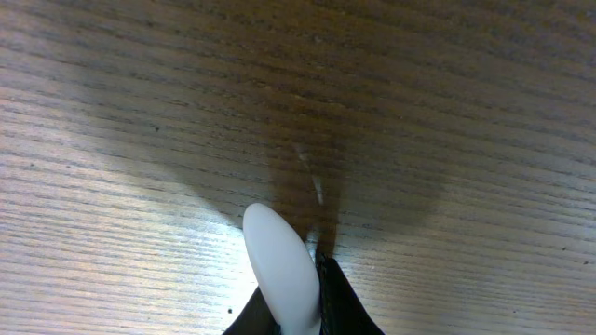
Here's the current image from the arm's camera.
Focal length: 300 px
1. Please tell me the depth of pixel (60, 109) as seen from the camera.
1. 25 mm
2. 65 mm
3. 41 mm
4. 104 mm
2.
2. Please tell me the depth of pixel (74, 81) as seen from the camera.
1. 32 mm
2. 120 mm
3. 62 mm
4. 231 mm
3.
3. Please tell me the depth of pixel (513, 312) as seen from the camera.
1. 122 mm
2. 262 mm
1.
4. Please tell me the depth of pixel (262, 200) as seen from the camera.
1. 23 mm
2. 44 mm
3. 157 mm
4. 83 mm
4.
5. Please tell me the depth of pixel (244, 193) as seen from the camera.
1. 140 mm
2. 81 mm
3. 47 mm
2.
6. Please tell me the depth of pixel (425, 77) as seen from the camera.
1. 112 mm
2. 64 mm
2.
